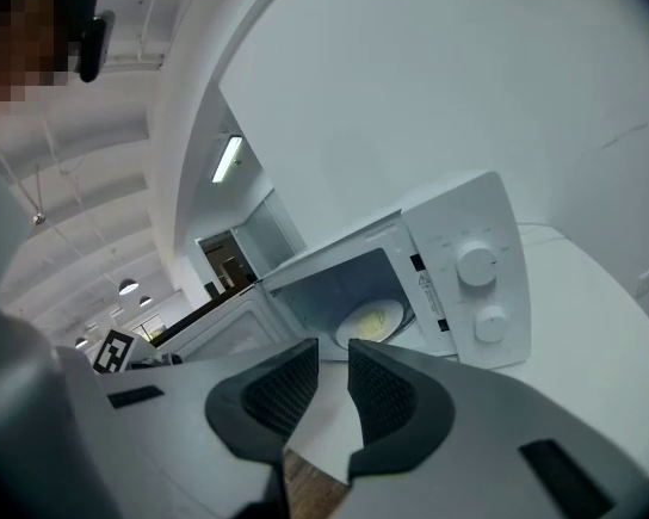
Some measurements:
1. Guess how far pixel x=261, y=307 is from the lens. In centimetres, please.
39.0 centimeters.
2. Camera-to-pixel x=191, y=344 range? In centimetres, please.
27.6 centimeters.
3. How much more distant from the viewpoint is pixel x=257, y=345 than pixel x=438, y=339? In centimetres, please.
14.0 centimeters.
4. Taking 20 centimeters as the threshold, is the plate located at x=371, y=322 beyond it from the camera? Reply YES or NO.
YES.
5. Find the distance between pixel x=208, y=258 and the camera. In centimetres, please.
399.7 centimeters.
